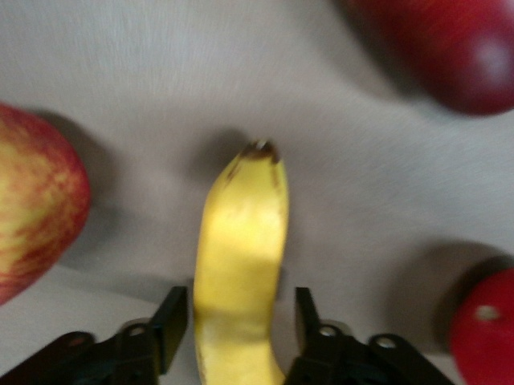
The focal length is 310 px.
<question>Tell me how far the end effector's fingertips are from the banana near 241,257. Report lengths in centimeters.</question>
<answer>6.0 centimeters</answer>
